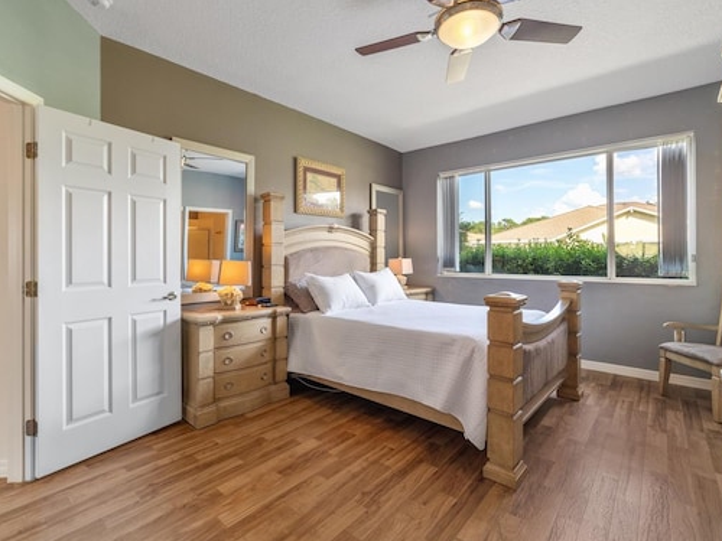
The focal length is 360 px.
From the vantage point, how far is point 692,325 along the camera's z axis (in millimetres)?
3075

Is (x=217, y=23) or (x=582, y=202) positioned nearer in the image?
(x=217, y=23)

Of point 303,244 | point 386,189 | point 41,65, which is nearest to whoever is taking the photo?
point 41,65

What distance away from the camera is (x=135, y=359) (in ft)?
7.88

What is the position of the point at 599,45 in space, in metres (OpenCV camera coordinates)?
(1.76, -1.66, 2.54)

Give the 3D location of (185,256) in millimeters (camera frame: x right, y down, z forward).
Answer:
(-1420, -122, 2925)

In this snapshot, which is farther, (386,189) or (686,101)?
(386,189)

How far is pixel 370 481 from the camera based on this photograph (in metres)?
1.98

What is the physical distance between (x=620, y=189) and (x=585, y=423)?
248 centimetres

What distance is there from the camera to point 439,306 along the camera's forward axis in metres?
3.58

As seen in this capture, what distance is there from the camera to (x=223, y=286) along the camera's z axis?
3.21 meters

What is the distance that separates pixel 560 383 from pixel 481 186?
2.72 meters

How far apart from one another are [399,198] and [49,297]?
4180mm

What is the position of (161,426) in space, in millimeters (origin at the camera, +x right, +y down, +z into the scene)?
(-1382, 1075, 2539)

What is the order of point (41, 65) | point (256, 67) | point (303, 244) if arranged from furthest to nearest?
1. point (303, 244)
2. point (256, 67)
3. point (41, 65)

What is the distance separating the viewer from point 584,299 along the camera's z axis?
3847 mm

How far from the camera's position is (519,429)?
1.97 m

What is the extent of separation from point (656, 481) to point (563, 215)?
289 cm

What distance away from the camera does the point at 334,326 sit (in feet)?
9.55

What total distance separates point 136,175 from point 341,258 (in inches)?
88.8

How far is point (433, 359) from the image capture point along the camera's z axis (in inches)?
89.4

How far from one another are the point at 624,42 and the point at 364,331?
2.84 metres
